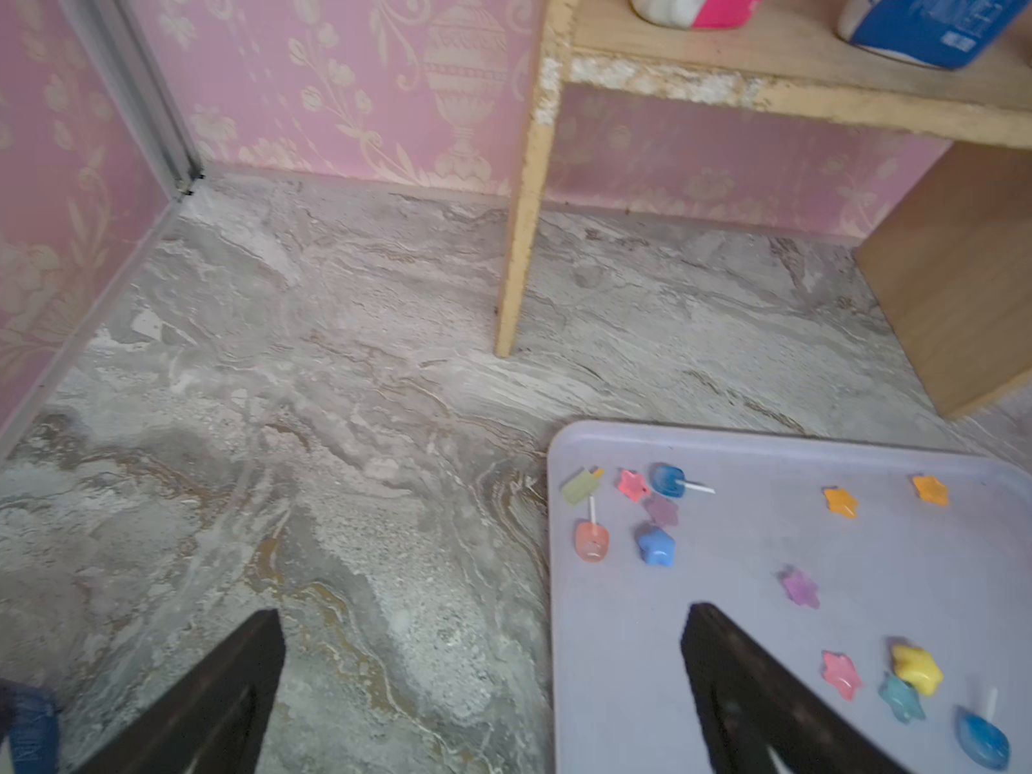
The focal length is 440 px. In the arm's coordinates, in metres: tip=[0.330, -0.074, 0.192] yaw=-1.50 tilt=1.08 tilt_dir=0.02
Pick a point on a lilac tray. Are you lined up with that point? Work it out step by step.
Lilac tray: pixel (936, 576)
Going straight down, the gripper lands at: (452, 675)
Offset right in the image: about 0.321 m
Offset up in the image: about 0.053 m
Image right, in the arm's axes = (cos(yaw), sin(yaw)) = (cos(-1.50), sin(-1.50)) = (0.071, -0.997)
Image up, in the arm's axes = (-sin(yaw), cos(yaw)) = (0.997, 0.071)
Move = offset right * image right + offset up * image up = 0.321 * (0.071, -0.997) + 0.053 * (0.997, 0.071) = (0.076, -0.316) m
Target = tip + move = (0.330, -0.074) + (0.076, -0.316) = (0.406, -0.390) m
Length of the move = sqrt(0.076^2 + (-0.316)^2) = 0.325 m
Lined up (within 0.02 m)? 0.325 >= 0.02, so no
